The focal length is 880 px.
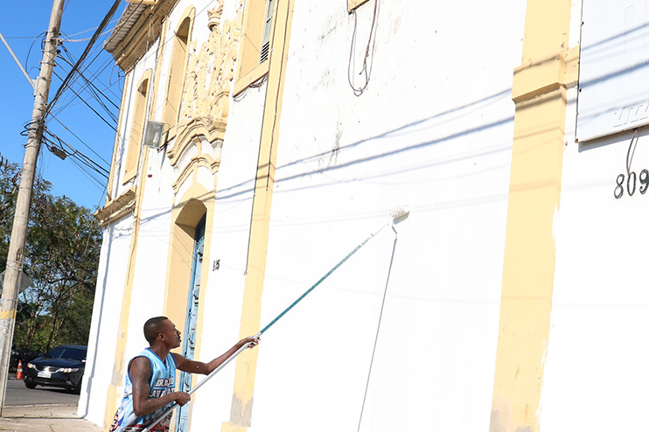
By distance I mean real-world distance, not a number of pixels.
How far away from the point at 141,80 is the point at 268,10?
291 inches

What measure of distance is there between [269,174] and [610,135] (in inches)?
196

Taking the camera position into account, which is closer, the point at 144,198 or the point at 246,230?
the point at 246,230

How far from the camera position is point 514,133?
551 cm

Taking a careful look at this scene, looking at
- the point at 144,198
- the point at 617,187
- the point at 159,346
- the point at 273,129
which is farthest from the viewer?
the point at 144,198

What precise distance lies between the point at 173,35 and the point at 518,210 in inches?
423

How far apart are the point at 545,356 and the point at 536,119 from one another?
1.44 m

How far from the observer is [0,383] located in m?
15.7

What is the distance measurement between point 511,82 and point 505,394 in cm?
201

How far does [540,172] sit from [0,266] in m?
31.9

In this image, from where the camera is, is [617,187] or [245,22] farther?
[245,22]

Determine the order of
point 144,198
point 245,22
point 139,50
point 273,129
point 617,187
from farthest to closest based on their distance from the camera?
point 139,50
point 144,198
point 245,22
point 273,129
point 617,187

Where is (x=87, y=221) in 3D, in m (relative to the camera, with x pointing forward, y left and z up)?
(38.93, 10.29, -0.26)

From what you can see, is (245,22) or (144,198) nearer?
(245,22)

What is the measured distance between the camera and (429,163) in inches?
258

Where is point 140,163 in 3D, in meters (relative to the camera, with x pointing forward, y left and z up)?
(15.90, 3.27, 0.92)

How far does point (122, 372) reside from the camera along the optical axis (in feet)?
48.3

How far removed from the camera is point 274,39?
9820mm

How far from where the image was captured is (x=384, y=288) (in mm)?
6871

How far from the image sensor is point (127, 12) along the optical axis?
17.5m

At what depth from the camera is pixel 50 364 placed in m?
26.9

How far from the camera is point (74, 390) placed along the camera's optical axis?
2739cm

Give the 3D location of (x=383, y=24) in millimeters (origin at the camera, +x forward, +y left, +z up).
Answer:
(7585, -510, 1646)
